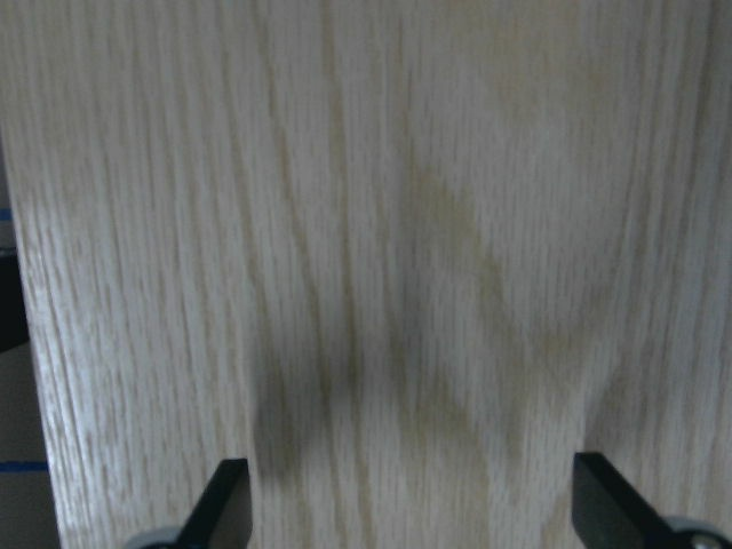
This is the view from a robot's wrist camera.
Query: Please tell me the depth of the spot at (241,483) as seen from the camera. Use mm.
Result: About 137 mm
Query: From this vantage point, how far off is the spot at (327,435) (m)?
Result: About 0.165 m
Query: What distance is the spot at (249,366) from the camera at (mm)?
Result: About 161 mm
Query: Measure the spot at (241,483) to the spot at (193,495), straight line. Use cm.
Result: About 4.1 cm
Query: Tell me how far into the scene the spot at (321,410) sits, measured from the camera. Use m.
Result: About 0.163 m
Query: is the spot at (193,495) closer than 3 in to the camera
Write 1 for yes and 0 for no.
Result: 0
